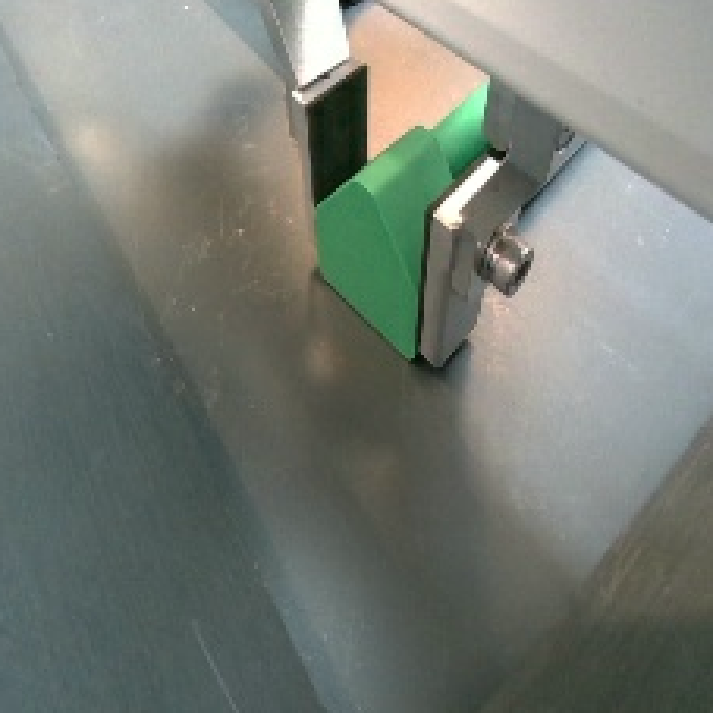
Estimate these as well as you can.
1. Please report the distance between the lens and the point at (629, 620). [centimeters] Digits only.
8.9
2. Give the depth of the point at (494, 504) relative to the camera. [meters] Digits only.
0.121
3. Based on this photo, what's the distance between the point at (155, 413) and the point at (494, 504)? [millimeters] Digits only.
85
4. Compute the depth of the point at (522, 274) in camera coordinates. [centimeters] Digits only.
11.1
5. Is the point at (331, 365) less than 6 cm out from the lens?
no
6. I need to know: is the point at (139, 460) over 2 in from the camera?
yes
